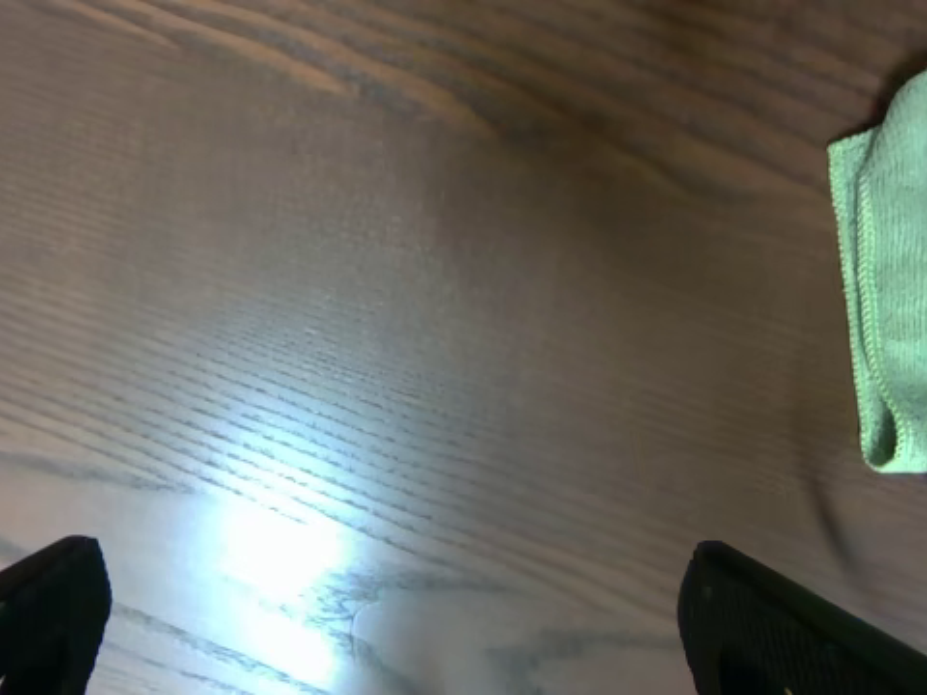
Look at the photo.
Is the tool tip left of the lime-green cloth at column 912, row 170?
yes
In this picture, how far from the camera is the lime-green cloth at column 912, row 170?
9.2 inches
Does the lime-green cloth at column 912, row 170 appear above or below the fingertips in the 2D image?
above
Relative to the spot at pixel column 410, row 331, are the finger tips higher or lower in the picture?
lower
